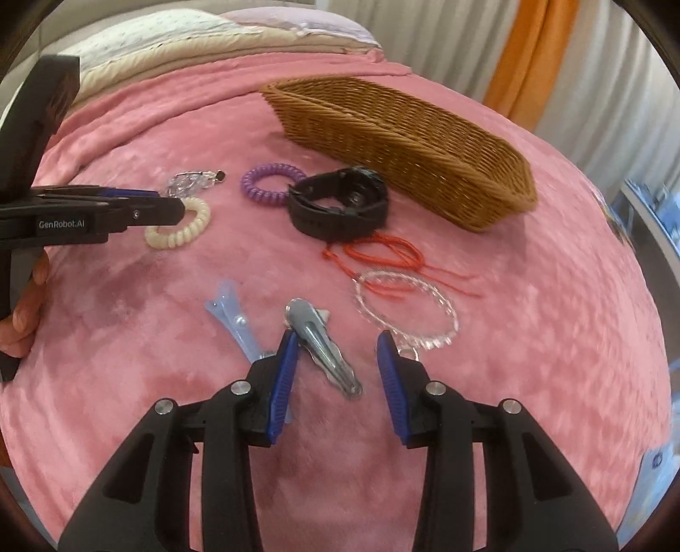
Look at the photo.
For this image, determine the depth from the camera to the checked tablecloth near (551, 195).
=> There isn't a checked tablecloth in this view.
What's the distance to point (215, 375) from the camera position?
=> It's about 10.8 cm away.
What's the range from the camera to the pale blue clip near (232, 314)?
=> 12.9 cm or so.
